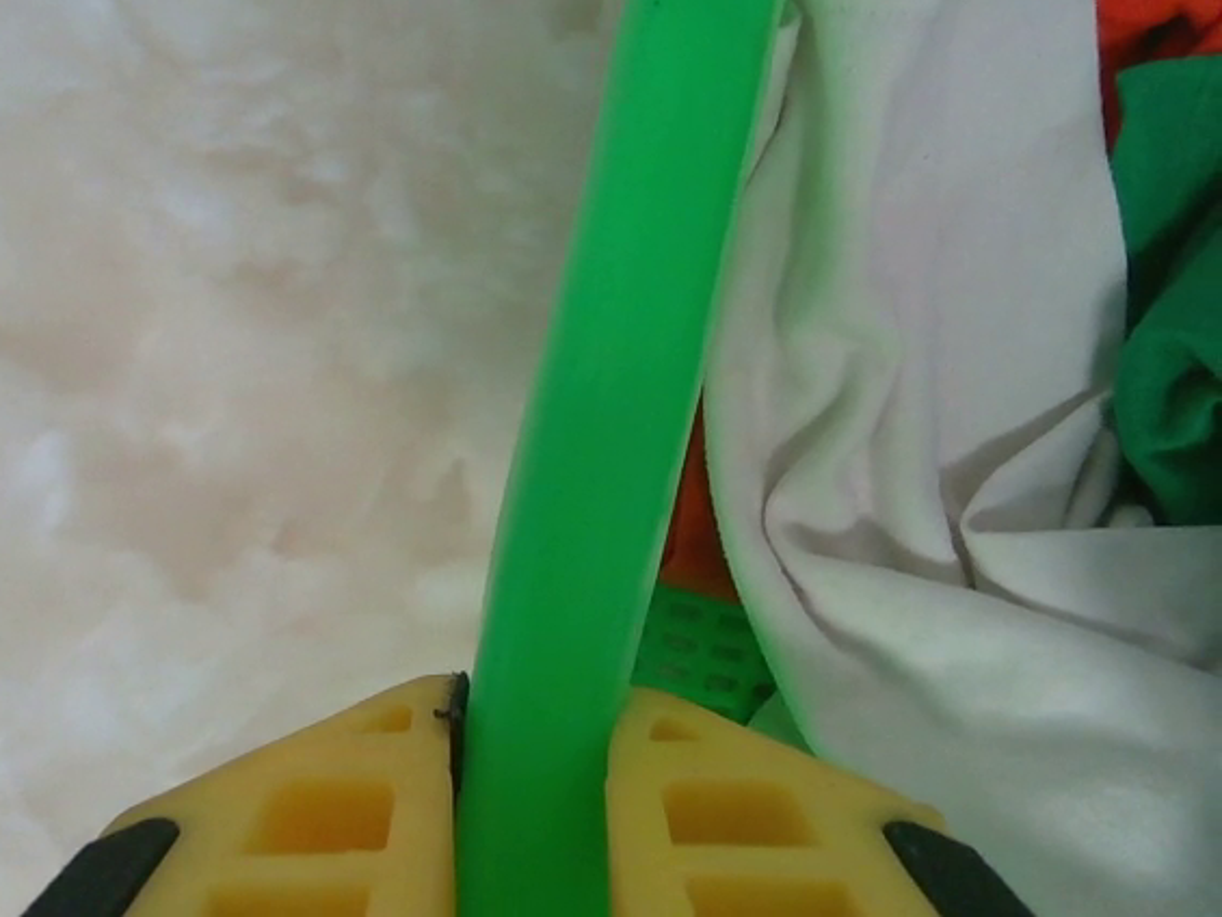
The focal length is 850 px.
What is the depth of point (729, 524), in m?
0.156
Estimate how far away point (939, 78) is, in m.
0.144
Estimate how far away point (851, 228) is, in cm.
14.2
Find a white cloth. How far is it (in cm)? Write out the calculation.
Location: (1002, 656)
Opposite edges: (712, 469), (1110, 375)
Apparent size = sqrt((1110 - 712)^2 + (469 - 375)^2) = 409 px
True size ≈ 7.9 cm
Distance = focal length * true size / apparent size = 850 * 7.9 / 409 = 16.4 cm
